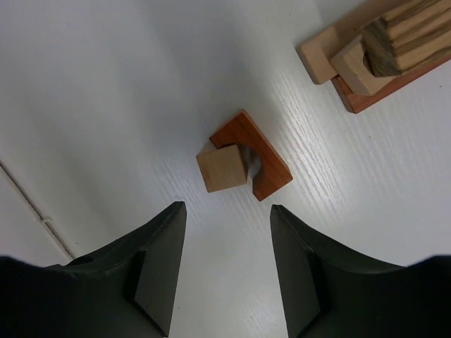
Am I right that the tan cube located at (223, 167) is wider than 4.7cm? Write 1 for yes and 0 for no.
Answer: 0
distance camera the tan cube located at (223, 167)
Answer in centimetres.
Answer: about 19.7cm
